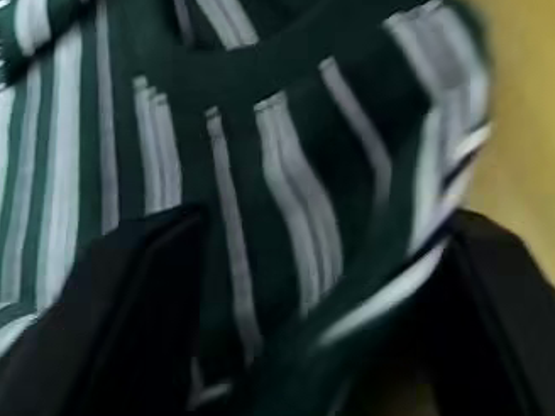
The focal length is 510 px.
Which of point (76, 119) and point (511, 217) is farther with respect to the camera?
point (76, 119)

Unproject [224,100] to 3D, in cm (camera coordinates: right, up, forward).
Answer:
(-1.3, 2.6, 12.5)

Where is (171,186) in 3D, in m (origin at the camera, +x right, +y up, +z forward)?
(-0.026, 0.005, 0.124)

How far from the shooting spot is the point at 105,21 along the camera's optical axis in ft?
0.57

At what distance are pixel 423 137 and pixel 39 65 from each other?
0.15m

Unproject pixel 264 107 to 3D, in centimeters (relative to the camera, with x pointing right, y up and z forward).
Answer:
(-0.3, 2.3, 11.5)

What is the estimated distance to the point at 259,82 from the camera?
0.394 ft

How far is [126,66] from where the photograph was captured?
0.15 metres

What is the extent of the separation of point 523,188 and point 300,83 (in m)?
0.05

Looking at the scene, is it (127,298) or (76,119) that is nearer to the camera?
(127,298)

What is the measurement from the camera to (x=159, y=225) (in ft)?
0.28

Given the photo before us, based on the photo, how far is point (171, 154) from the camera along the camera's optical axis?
0.13m

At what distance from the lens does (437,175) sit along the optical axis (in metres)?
0.09

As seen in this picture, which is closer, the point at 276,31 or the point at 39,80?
the point at 276,31

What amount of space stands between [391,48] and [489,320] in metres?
0.06

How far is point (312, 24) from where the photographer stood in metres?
0.12

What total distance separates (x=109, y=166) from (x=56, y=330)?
84 mm

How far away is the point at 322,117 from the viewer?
4.05 inches

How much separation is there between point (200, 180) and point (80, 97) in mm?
66

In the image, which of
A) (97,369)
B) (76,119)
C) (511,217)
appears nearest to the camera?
(97,369)

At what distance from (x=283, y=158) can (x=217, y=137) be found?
0.02 m

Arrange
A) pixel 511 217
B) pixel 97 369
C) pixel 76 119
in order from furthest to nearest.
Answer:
1. pixel 76 119
2. pixel 511 217
3. pixel 97 369

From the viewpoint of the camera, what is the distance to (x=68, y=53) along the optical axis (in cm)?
17.8
